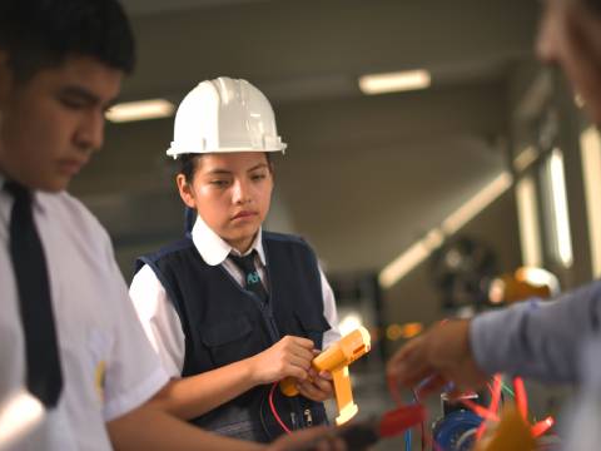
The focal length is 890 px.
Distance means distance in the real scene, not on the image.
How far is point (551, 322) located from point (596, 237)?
18.9 ft

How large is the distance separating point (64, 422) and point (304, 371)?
0.71 metres

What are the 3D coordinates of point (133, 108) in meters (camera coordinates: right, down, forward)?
(-1.93, -1.35, 10.25)

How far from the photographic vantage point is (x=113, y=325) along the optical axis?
1434 millimetres

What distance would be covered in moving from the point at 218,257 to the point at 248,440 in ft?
1.39

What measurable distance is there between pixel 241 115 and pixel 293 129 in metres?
10.2

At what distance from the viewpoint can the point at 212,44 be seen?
23.2 feet

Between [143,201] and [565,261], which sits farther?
[143,201]

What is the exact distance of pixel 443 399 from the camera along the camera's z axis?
1.71 metres

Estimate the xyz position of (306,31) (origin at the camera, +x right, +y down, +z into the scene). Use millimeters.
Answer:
(45, -1552, 7109)

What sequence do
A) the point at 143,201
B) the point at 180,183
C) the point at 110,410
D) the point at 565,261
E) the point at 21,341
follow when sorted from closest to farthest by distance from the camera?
the point at 21,341 < the point at 110,410 < the point at 180,183 < the point at 565,261 < the point at 143,201

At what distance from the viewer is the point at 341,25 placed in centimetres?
705

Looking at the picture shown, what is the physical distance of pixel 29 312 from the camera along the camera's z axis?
122 cm

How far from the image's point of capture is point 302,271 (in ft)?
7.22

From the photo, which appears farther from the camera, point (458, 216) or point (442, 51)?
point (458, 216)

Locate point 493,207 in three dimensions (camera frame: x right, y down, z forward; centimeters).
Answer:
(278, -26, 1271)

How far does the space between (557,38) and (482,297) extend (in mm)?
9640

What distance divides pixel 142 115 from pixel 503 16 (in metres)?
5.47

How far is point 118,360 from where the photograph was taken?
1471 millimetres

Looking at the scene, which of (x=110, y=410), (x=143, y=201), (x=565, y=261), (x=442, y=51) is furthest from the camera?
(x=143, y=201)

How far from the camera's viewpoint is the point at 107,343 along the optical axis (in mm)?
1416

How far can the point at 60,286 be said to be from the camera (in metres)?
1.33

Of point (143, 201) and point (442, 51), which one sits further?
point (143, 201)
